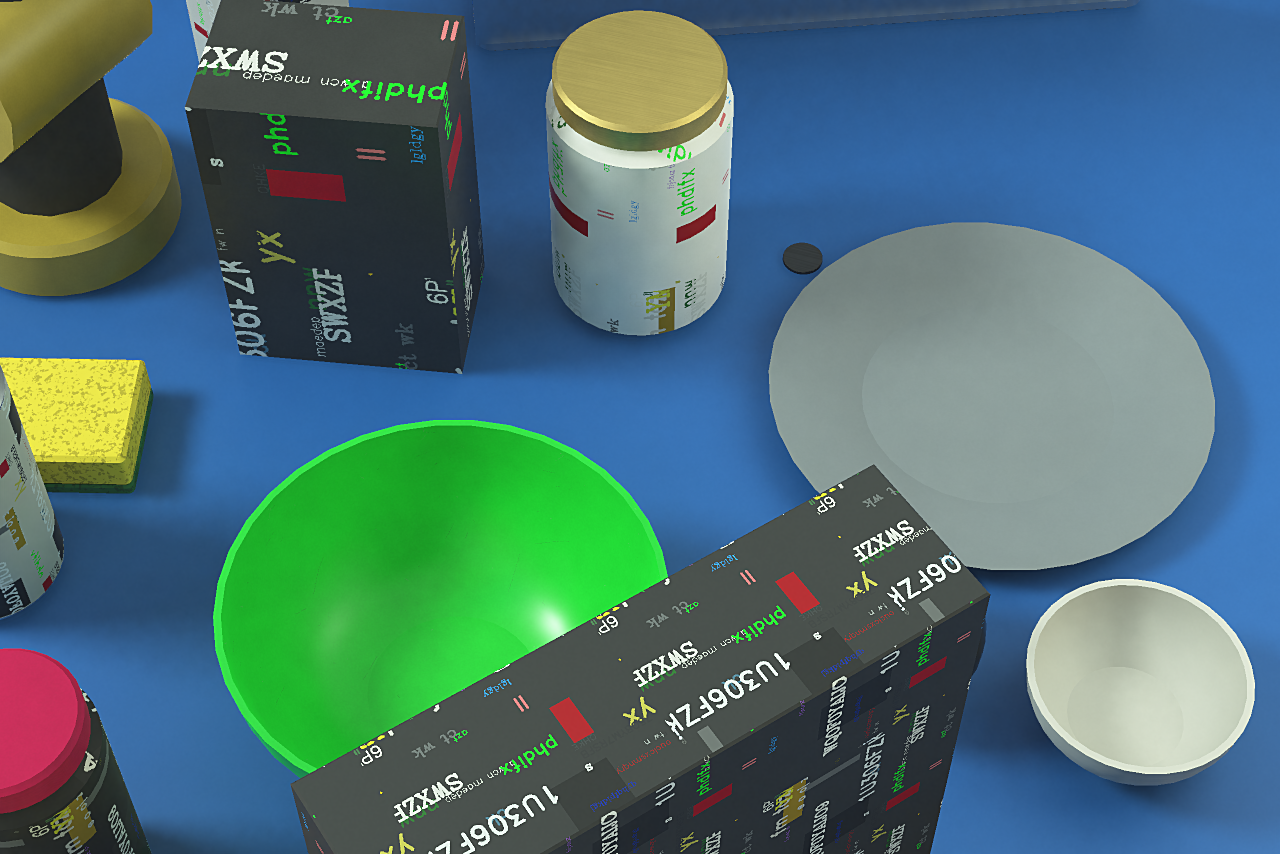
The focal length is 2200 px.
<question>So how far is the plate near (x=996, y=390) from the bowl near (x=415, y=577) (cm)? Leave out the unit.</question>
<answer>28.2</answer>
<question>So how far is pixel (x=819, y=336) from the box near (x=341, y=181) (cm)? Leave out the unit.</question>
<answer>23.7</answer>
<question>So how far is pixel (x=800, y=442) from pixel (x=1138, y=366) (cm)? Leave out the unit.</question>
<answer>16.5</answer>
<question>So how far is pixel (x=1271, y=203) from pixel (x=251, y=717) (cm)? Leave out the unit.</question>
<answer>57.2</answer>
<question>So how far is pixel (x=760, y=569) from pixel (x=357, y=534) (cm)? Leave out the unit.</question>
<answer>34.1</answer>
